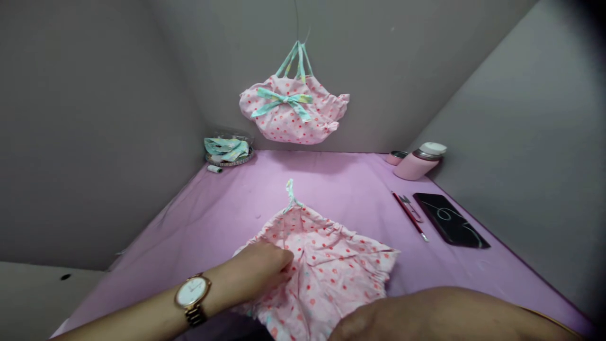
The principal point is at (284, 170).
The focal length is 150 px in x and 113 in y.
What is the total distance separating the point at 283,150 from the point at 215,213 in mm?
410

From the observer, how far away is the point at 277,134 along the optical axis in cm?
41.2

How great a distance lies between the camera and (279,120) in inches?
14.94

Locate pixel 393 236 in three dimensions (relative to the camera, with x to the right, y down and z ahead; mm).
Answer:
(240, 193, 325)

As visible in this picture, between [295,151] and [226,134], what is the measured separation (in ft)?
0.966

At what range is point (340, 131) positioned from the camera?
607mm

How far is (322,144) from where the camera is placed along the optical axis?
0.631 metres

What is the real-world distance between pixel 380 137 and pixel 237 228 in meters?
0.678

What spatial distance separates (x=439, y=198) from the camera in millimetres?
418

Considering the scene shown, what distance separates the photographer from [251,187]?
0.451 m

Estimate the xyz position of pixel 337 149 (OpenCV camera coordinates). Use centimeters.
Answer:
(22.6, -12.3, 63.3)

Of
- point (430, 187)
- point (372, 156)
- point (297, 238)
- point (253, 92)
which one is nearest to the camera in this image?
point (297, 238)

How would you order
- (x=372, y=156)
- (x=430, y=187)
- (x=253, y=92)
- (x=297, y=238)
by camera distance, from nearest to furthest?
(x=297, y=238), (x=253, y=92), (x=430, y=187), (x=372, y=156)

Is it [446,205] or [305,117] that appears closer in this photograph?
[305,117]

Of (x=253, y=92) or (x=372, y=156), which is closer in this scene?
(x=253, y=92)

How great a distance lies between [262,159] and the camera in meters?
0.587

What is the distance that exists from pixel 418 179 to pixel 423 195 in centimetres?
9.5

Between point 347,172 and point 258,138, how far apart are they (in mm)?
403

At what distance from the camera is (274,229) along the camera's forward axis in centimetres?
29.8

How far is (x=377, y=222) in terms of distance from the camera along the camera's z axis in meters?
0.351

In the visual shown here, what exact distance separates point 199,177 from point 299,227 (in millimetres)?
391

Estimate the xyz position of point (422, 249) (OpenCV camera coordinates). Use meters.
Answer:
(0.284, 0.218, 0.305)

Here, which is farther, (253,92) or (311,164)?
(311,164)
